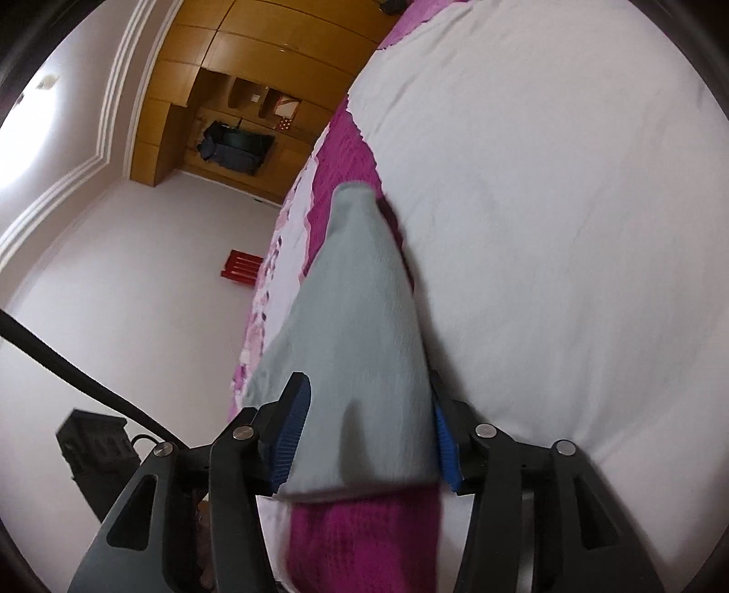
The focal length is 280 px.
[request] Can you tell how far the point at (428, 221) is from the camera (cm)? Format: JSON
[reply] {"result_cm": 14.2}
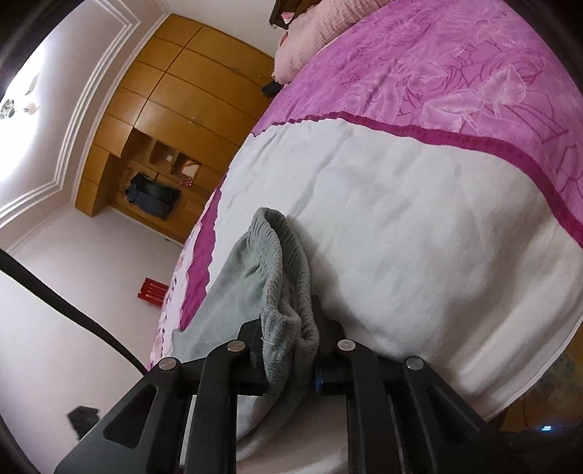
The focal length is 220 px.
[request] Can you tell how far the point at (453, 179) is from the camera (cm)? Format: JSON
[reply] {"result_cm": 7.4}
